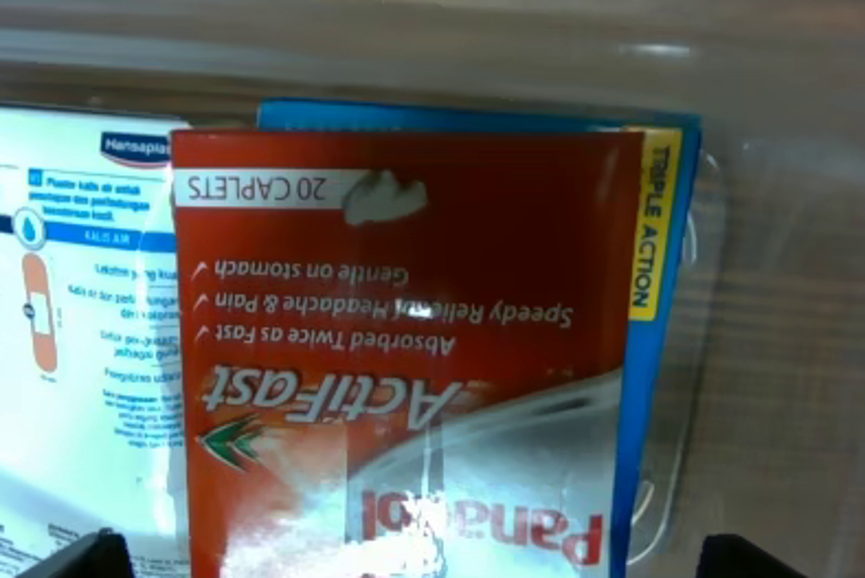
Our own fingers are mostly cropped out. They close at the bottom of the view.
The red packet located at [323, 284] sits 4.7 centimetres from the gripper's fingertips.
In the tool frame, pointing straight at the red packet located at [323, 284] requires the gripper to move up.
